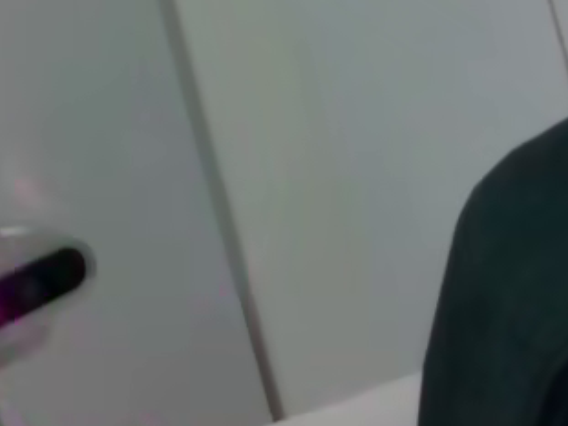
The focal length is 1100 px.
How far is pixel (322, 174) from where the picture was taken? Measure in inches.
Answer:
About 42.0 in
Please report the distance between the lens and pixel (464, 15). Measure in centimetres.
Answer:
About 76.8 cm
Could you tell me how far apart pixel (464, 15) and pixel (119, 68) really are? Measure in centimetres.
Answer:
About 65.2 cm
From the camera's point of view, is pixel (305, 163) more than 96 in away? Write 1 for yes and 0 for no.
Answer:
0
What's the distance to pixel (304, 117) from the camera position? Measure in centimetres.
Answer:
About 106.7 cm
